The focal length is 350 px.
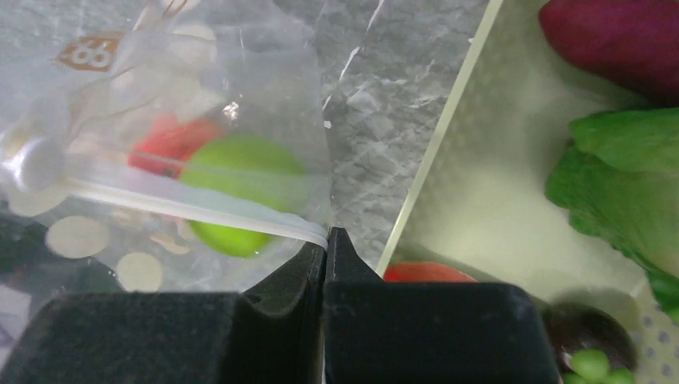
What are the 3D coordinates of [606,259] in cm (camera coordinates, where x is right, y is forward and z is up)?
(20.0, 26.4, -5.3)

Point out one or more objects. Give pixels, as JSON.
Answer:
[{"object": "zipper", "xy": [200, 205]}, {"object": "fruit", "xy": [239, 188]}]

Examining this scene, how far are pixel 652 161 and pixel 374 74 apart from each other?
175mm

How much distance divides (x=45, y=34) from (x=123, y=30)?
81 mm

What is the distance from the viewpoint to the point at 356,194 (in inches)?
11.44

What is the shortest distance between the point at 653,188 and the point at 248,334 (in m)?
0.20

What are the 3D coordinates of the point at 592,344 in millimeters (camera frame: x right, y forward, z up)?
(166, 231, -104)

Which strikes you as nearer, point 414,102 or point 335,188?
point 414,102

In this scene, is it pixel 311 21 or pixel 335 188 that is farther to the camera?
pixel 335 188

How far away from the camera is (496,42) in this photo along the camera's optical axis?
0.786 ft

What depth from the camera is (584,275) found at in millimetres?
271

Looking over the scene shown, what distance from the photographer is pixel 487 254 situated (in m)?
0.28

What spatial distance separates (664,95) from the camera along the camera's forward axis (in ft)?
0.67

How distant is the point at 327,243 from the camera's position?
120 mm

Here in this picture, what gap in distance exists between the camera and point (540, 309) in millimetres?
284

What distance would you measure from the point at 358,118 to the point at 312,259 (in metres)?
0.19

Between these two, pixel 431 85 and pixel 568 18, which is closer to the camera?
pixel 568 18

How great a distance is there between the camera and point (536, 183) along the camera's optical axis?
0.26m
